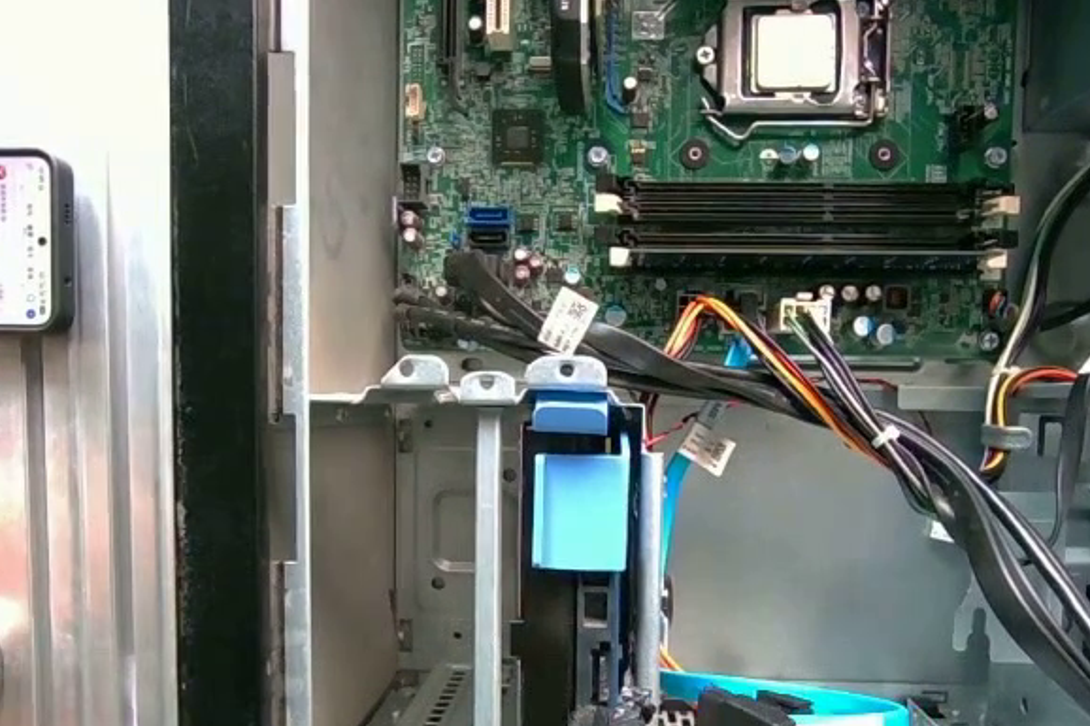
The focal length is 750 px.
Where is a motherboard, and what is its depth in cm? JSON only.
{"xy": [657, 146], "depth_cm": 29.8}
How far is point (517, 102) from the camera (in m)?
0.301
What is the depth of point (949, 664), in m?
0.323
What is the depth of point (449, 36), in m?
0.292
